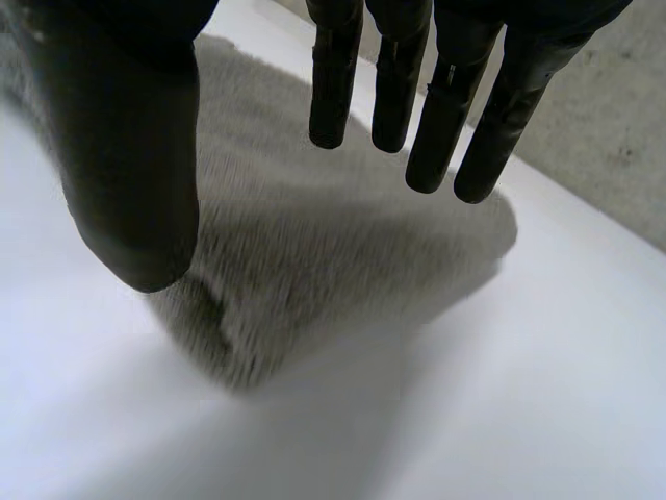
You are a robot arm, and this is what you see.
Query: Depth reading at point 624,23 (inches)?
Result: 19.4 inches
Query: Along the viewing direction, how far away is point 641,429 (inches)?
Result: 11.8 inches
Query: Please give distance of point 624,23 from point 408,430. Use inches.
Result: 21.7 inches
